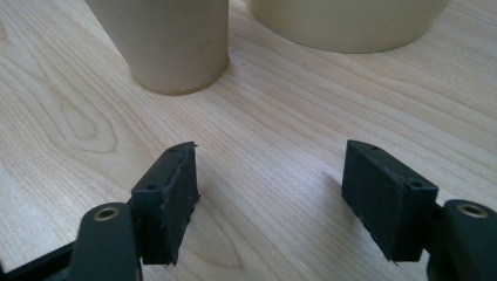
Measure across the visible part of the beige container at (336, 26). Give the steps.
Real size ≈ 9.5 cm
Edges: (266, 26), (429, 26)
Size in pixels = 429 − 266 = 163 px
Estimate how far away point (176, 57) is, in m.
0.11
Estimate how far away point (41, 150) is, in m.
0.12
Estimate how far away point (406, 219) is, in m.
0.06
